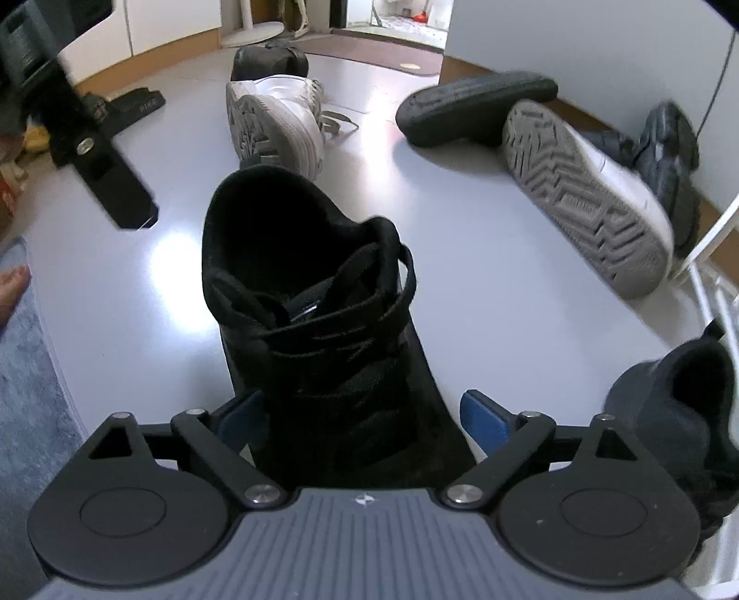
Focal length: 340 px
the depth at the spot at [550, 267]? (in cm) The depth is 32.6 cm.
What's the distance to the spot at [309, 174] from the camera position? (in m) 0.273 m from the camera.
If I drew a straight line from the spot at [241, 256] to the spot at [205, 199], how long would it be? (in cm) Close to 22.4 cm.
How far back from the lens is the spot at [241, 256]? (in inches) Close to 6.9 in.
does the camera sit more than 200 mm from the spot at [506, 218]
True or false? True
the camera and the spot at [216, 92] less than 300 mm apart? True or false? False
